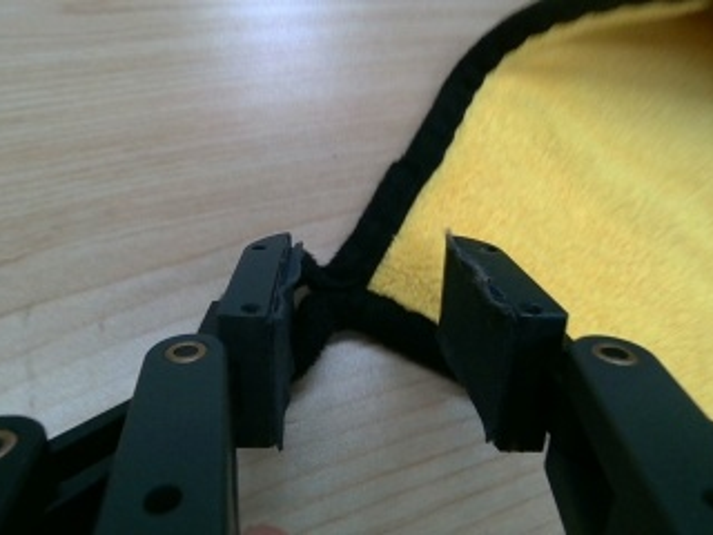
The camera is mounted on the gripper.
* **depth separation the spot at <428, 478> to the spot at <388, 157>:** 38 mm
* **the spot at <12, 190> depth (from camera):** 117 mm
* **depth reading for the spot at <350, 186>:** 134 mm
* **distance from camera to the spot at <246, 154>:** 134 mm
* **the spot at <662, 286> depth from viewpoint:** 134 mm
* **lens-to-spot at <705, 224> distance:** 146 mm
